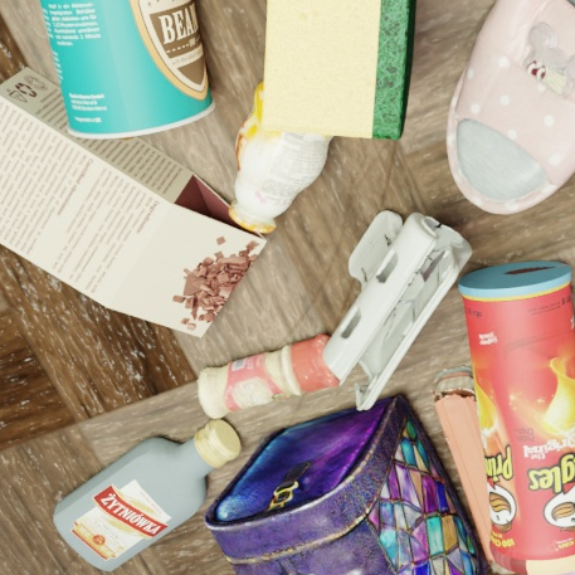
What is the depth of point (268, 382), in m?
0.862
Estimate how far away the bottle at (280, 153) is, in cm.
80.1
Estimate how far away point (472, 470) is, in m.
0.885
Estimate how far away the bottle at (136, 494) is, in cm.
92.9
